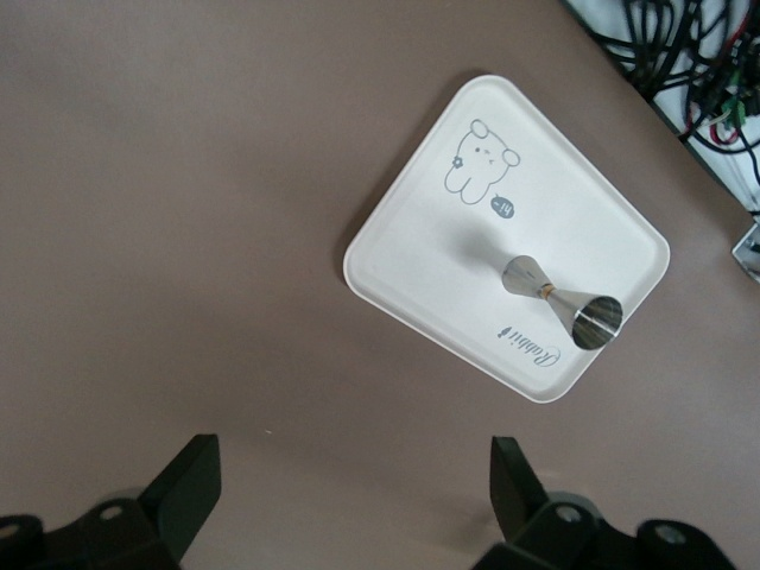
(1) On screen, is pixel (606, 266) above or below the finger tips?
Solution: above
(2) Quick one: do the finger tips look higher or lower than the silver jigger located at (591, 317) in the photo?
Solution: lower
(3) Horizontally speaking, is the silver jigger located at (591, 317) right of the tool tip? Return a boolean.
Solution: true
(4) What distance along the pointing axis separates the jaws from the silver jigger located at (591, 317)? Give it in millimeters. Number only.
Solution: 193
